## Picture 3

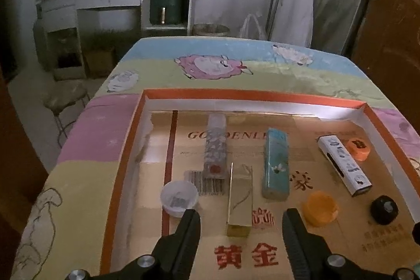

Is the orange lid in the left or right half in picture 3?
right
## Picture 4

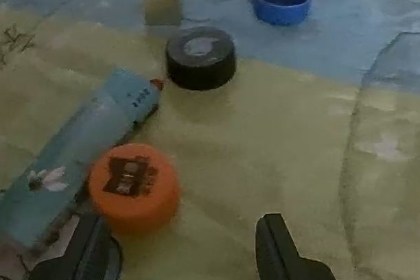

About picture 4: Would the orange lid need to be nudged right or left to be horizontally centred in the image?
right
